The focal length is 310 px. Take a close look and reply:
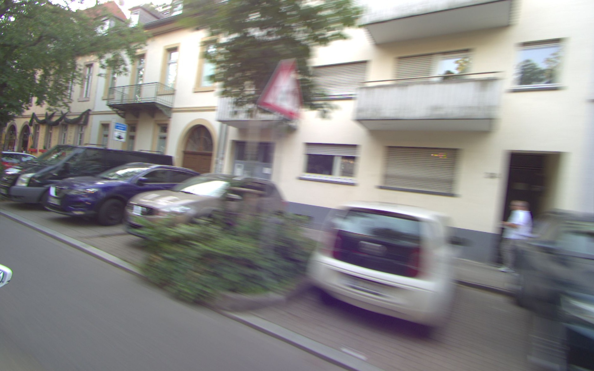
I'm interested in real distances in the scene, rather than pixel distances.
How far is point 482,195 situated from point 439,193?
1.06 meters

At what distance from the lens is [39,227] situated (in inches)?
274

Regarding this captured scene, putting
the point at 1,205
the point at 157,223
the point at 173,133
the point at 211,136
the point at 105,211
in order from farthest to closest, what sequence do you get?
the point at 173,133, the point at 211,136, the point at 1,205, the point at 105,211, the point at 157,223

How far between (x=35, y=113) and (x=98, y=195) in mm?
23873

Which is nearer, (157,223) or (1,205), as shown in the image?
(157,223)

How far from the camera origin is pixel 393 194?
30.9ft

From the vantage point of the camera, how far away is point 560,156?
7869 mm

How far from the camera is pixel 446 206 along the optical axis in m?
8.61

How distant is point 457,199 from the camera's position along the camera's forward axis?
334 inches

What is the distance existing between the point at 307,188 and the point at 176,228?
664 centimetres

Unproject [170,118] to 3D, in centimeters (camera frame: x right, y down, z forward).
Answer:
(-632, -361, 1517)

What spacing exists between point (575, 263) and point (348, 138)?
25.4 feet

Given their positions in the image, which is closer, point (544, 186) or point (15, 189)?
point (15, 189)

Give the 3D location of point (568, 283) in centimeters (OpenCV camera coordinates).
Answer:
(240, 77, 271)

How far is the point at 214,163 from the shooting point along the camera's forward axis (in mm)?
13252

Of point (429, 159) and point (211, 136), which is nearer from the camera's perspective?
point (429, 159)

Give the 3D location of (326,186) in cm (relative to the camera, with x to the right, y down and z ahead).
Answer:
(98, -25, 1057)

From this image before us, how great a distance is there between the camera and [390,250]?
3416mm

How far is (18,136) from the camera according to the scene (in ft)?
84.9

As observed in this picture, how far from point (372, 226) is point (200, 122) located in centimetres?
1151

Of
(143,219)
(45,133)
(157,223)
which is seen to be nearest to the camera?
(157,223)

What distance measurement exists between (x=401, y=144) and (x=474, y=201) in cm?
254

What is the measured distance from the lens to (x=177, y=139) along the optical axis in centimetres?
1483
